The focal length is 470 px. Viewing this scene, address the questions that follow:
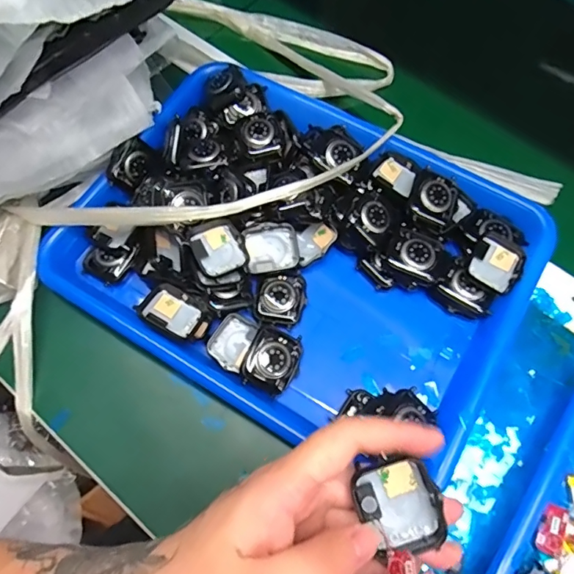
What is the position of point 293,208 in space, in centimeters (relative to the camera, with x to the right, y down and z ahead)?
(0.5, -5.9, 35.0)

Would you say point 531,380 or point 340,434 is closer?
point 340,434

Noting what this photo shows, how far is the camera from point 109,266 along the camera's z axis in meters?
0.36

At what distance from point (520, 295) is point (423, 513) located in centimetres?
18.3

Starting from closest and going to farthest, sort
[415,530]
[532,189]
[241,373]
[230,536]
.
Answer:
[230,536] → [415,530] → [241,373] → [532,189]

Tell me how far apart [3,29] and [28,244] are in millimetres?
158

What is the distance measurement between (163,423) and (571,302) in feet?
1.05

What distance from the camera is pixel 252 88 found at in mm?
394

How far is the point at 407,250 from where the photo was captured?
34.3 centimetres

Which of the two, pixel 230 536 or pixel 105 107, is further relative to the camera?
pixel 105 107

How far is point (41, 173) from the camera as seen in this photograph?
34.2cm

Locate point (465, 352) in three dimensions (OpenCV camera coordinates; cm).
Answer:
(13.1, 4.8, 34.4)

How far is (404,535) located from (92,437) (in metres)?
0.22

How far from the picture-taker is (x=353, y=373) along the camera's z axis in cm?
34.2

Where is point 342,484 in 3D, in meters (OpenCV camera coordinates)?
(0.027, 0.095, 0.225)

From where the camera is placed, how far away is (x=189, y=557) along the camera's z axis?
19.1 centimetres

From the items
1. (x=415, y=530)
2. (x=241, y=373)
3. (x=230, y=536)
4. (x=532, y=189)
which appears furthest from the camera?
(x=532, y=189)

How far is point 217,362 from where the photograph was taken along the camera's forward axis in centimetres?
33.3

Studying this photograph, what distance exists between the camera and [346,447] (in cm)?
20.7

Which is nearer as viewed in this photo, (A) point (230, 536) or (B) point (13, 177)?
(A) point (230, 536)

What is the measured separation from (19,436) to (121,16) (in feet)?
2.34

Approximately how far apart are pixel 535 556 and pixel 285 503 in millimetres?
192

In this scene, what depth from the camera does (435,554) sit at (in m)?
0.22
